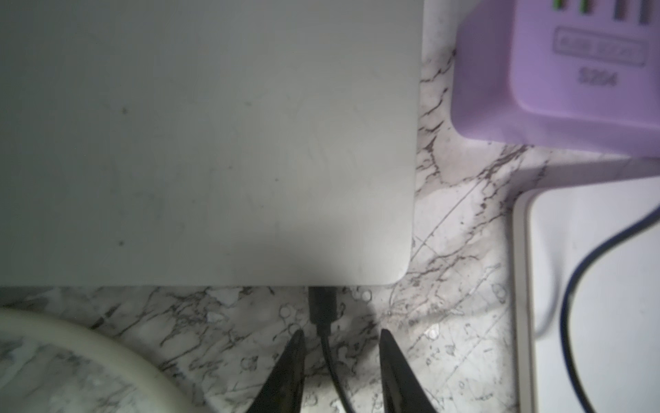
forward gap from the fingertips along the tool axis to the pink adapter: 0.7 inches
the pink adapter vertical displacement from TCP boresight, wrist camera: up 3.6 inches
tool tip to the gray laptop along axis: 0.7 inches
wrist-cam TCP alignment to the gray laptop: left 1.7 inches and up 3.0 inches
the pink adapter horizontal side vs hand: right
